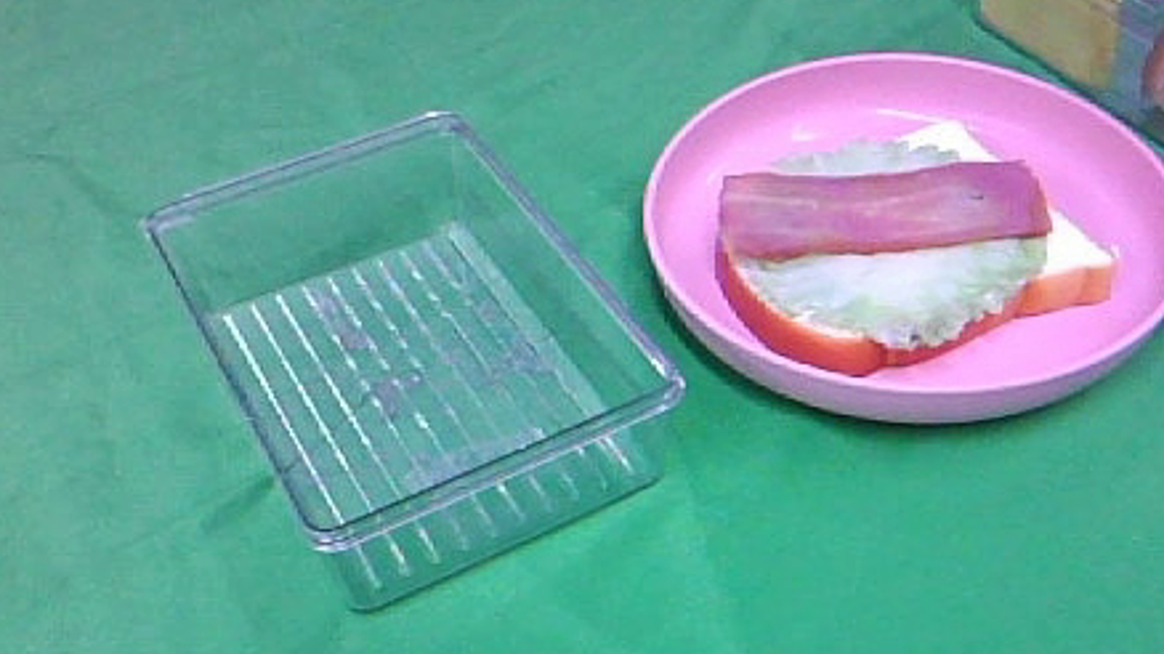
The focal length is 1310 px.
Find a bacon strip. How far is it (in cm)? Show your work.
Pixel: (772, 216)
Edge pixels: (718, 218), (1044, 202)
Apparent size = sqrt((1044 - 718)^2 + (218 - 202)^2) = 326 px
Actual size: about 12.7 cm
Depth = focal length * actual size / apparent size = 1310 * 12.7 / 326 = 51.0 cm
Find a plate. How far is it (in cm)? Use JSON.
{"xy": [1104, 176], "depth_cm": 54.6}
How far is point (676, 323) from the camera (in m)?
0.524
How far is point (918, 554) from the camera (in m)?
0.446
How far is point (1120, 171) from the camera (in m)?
0.541
